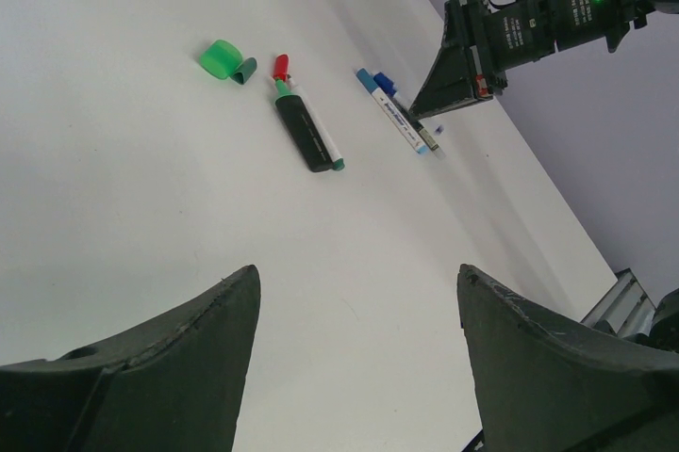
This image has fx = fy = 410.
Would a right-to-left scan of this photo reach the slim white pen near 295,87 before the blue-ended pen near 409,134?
No.

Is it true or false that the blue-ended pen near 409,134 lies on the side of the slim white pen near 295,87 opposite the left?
True.

